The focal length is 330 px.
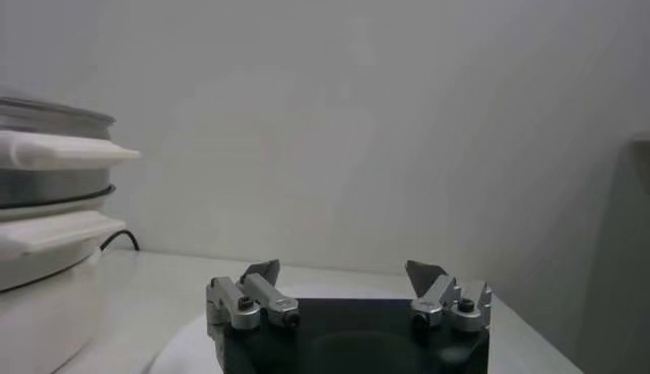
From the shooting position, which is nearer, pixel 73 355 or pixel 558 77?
pixel 73 355

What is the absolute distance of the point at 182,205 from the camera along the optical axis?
59.5cm

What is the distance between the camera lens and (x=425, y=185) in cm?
57.5

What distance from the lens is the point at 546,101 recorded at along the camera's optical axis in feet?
1.82

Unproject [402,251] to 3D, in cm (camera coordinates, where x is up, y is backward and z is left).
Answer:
(-11.2, -58.9, -13.1)

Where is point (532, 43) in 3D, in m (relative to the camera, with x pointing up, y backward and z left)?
(0.240, -0.544, -0.337)

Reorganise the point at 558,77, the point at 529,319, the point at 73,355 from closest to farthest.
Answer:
the point at 73,355 < the point at 558,77 < the point at 529,319

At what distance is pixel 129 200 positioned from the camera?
0.60 m

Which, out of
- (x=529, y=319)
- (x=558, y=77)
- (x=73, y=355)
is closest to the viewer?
(x=73, y=355)

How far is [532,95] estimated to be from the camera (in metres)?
0.55

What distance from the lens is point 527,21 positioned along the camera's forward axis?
21.30 inches

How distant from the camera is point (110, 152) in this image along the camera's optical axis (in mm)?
258

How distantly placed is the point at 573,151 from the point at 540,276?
0.23m

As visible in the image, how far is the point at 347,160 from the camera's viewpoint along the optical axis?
0.57 meters

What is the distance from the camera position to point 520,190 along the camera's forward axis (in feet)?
1.88

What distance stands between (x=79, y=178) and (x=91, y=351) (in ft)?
0.57

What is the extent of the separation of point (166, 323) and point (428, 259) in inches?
16.59

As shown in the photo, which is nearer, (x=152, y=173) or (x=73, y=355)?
(x=73, y=355)

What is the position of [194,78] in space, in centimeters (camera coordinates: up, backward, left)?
(19.2, -58.1, 23.6)

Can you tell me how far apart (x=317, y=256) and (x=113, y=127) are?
0.43 metres

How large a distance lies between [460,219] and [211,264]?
17.24 inches

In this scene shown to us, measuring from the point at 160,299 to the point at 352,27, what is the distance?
50.2cm

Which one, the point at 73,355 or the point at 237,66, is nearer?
the point at 73,355
